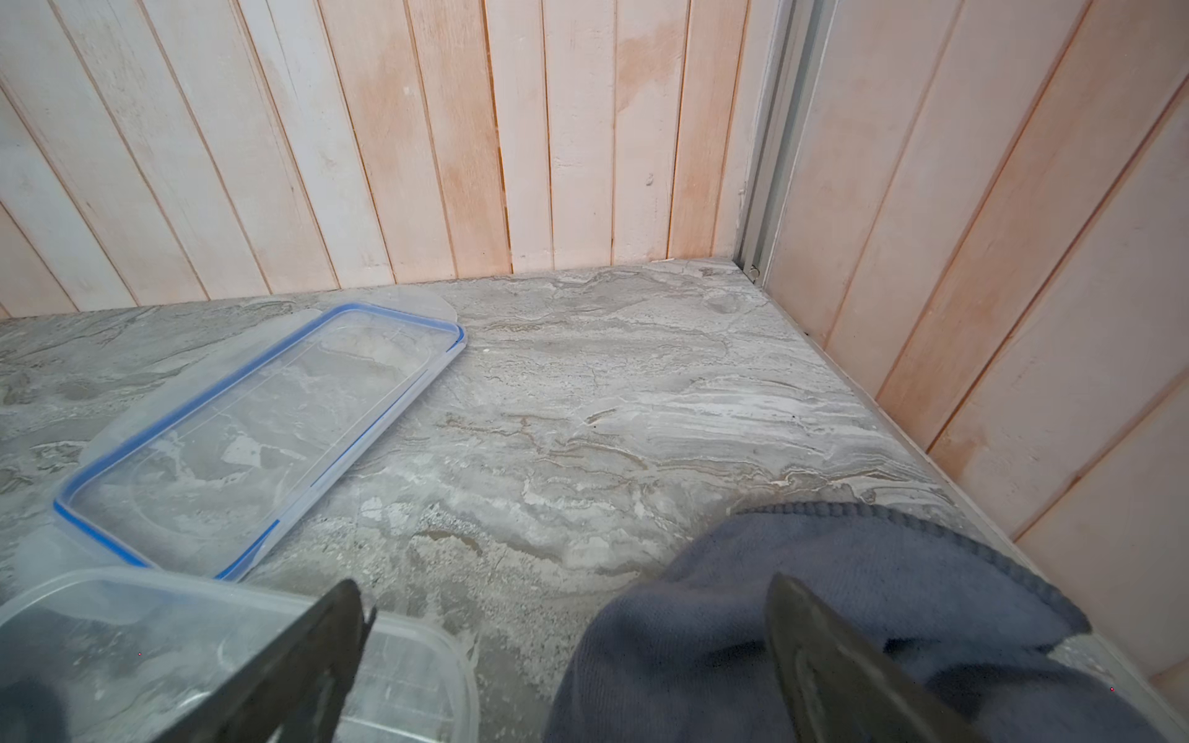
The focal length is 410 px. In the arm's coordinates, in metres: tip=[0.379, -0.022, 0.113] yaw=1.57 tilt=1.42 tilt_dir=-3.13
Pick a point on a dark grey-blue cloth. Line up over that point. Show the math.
Dark grey-blue cloth: at (719, 620)
Going straight down, the gripper lands at: (584, 712)
Error right in the image ≈ 0.044 m
Error up in the image ≈ 0.016 m
Image right, in the arm's axes = (cos(yaw), sin(yaw)) = (cos(1.57), sin(1.57)) = (0.001, 1.000)
Image up, in the arm's axes = (-sin(yaw), cos(yaw)) = (-1.000, 0.001)
Move = error right * image right + error up * image up = 0.044 * (0.001, 1.000) + 0.016 * (-1.000, 0.001) = (-0.016, 0.044) m
New position = tip + move = (0.379, -0.022) + (-0.016, 0.044) = (0.363, 0.022) m
Distance to move = sqrt((-0.016)^2 + 0.044^2) = 0.047 m
Lined up already (within 0.02 m)? 0.047 >= 0.02, so no
